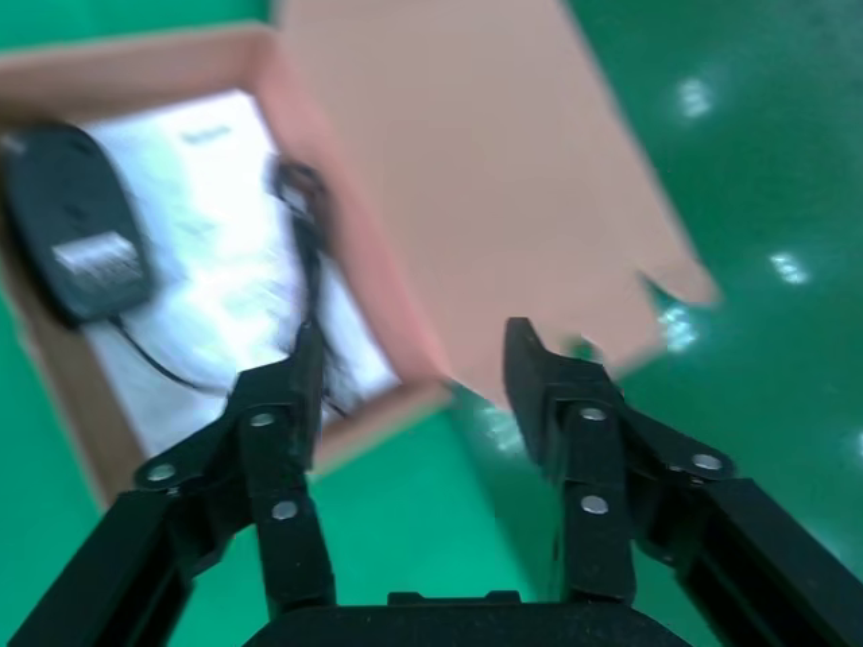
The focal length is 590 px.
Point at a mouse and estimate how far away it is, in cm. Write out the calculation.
Pixel: (74, 223)
Edge pixels: (34, 126), (111, 318)
Size in pixels = sqrt((111 - 34)^2 + (318 - 126)^2) = 207 px
Real size: about 10.3 cm
Depth = focal length * real size / size in pixels = 590 * 10.3 / 207 = 29.4 cm
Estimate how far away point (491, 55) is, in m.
0.39
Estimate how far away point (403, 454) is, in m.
0.37
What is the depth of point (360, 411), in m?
0.34
